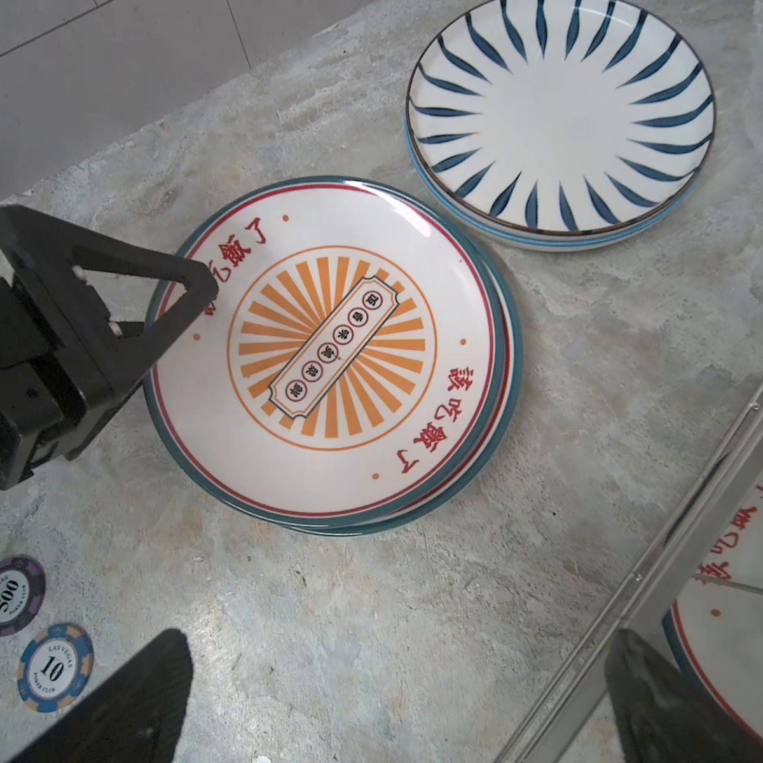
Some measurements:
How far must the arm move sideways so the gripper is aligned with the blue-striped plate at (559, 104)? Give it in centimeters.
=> Approximately 12.7 cm right.
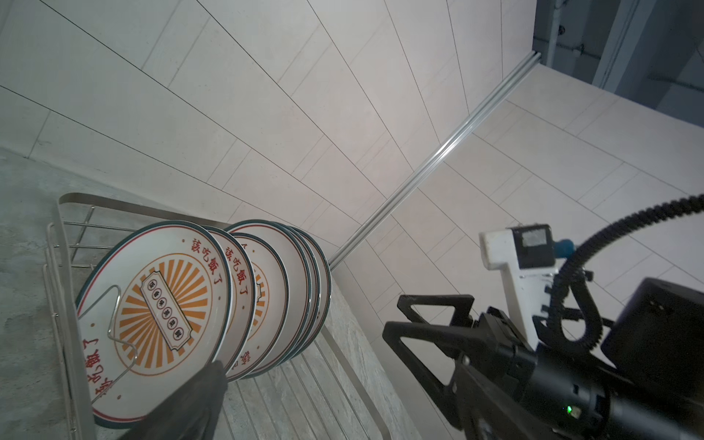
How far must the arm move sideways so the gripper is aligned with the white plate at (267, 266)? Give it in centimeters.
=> Approximately 9.6 cm left.
